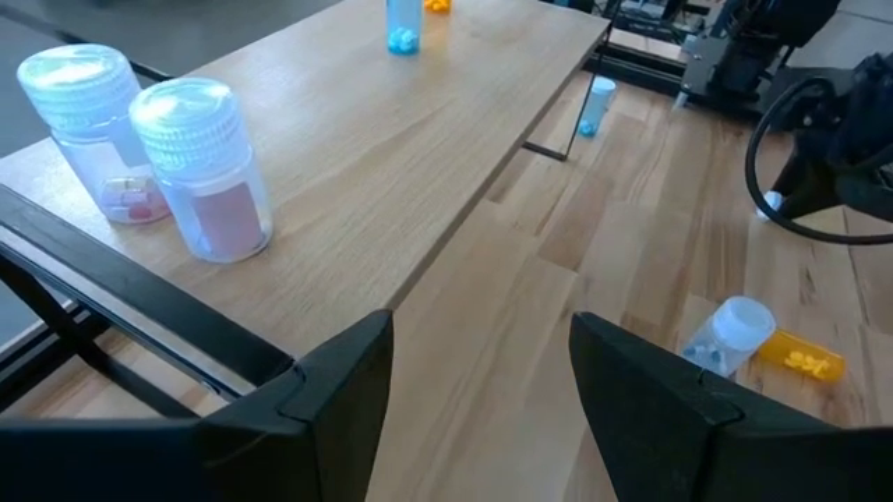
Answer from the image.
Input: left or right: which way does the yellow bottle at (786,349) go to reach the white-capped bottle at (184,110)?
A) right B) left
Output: B
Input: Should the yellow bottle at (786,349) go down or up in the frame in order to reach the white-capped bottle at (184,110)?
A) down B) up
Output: B
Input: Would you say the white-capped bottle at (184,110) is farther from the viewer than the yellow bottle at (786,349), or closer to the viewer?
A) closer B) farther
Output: A
